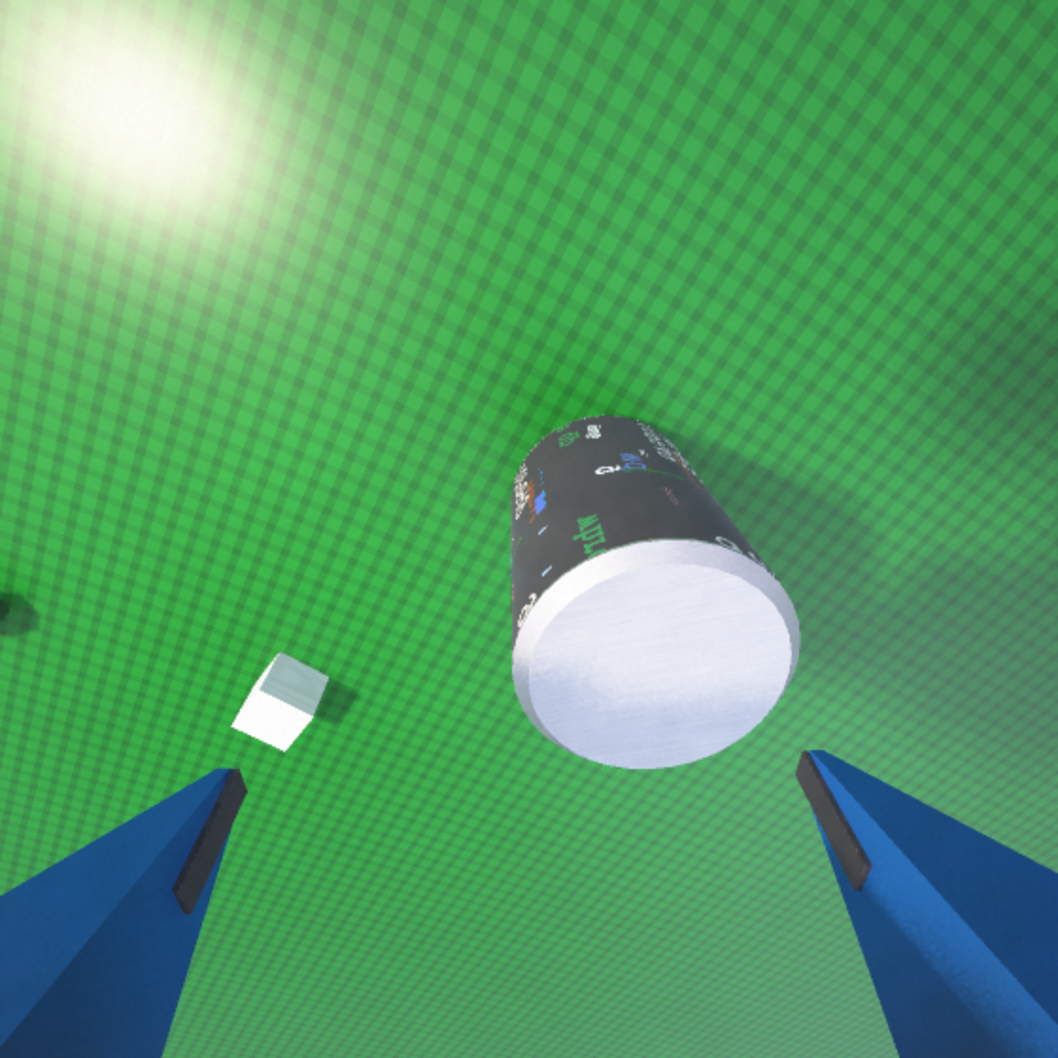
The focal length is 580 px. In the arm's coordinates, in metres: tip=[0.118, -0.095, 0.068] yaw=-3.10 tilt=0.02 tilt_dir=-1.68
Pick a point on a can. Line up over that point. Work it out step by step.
Can: pixel (639, 603)
Going straight down, the gripper lands at: (515, 462)
Offset right in the picture ≈ 0.028 m
Offset up in the picture ≈ 0.005 m (measured parallel to the ground, though from here the point appears below the landing spot)
Picture right, in the arm's axes = (cos(yaw), sin(yaw)) = (cos(-3.10), sin(-3.10)) = (-0.999, -0.042)
Picture up, in the arm's axes = (-sin(yaw), cos(yaw)) = (0.042, -0.999)
Move = offset right × picture right + offset up × picture up = 0.028 × (-0.999, -0.042) + 0.005 × (0.042, -0.999) = (-0.028, -0.006) m
Goal = tip + move = (0.118, -0.095) + (-0.028, -0.006) = (0.090, -0.101) m
Distance to move = √((-0.028)² + (-0.006)²) = 0.029 m
Lined up before the move (within 0.02 m)? 0.029 ≥ 0.02, so no
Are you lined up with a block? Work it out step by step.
Block: pixel (282, 701)
Going straight down, the gripper lands at: (515, 462)
Offset right in the picture ≈ -0.105 m
Offset up in the picture ≈ -0.100 m
Picture right, in the arm's axes = (cos(yaw), sin(yaw)) = (cos(-3.10), sin(-3.10)) = (-0.999, -0.042)
Picture up, in the arm's axes = (-sin(yaw), cos(yaw)) = (0.042, -0.999)
Move = offset right × picture right + offset up × picture up = -0.105 × (-0.999, -0.042) + (-0.100) × (0.042, -0.999) = (0.101, 0.104) m
Goal = tip + move = (0.118, -0.095) + (0.101, 0.104) = (0.219, 0.009) m
Distance to move = √(0.101² + 0.104²) = 0.145 m
Lined up (within 0.02 m)? 0.145 ≥ 0.02, so no
